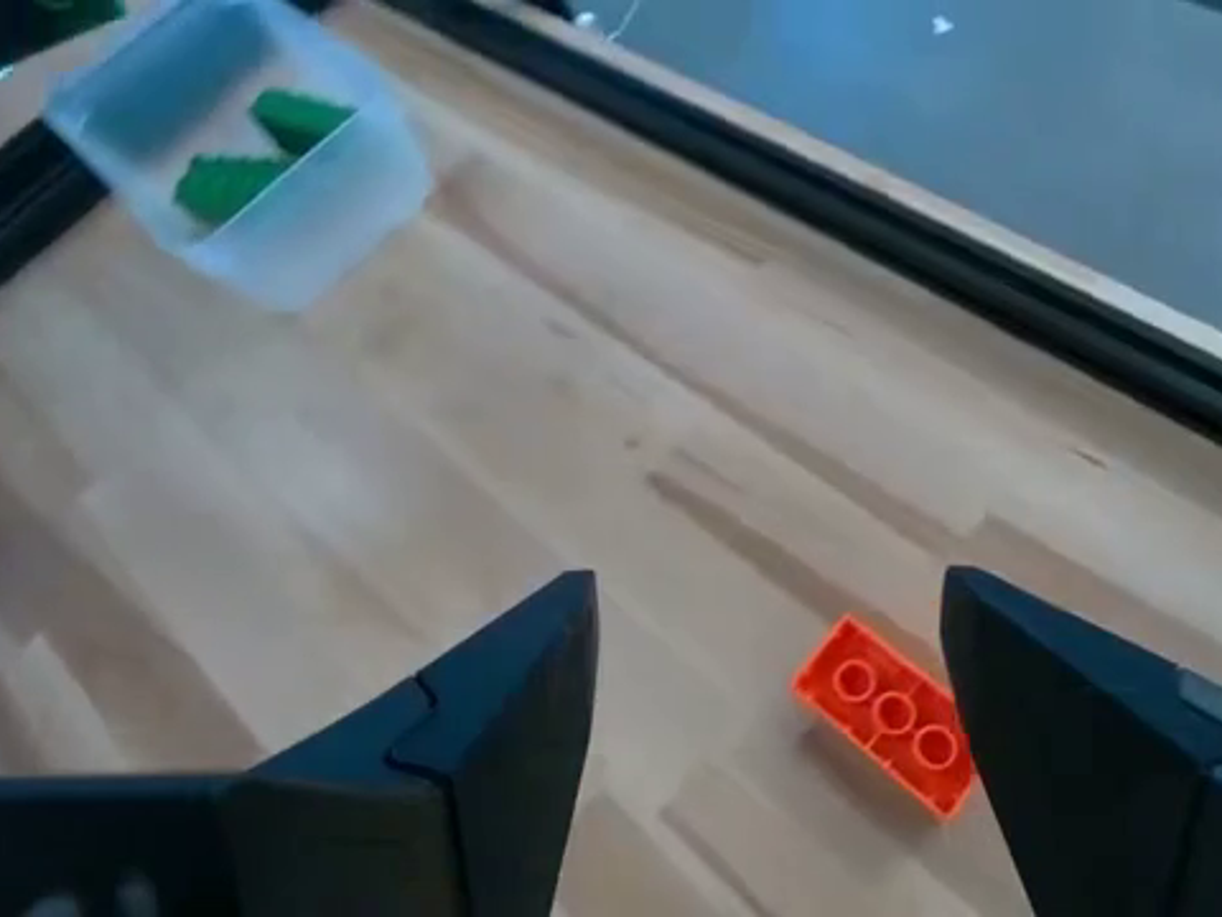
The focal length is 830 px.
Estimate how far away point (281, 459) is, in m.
0.389
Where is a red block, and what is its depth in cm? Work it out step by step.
Position in the image: (889, 714)
Edge pixels: (820, 646), (970, 779)
Span in the image = sqrt((970 - 820)^2 + (779 - 646)^2) = 200 px
True span ≈ 6.2 cm
Depth = focal length * true span / span in the image = 830 * 6.2 / 200 = 25.7 cm
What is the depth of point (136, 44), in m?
0.458
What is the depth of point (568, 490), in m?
0.353
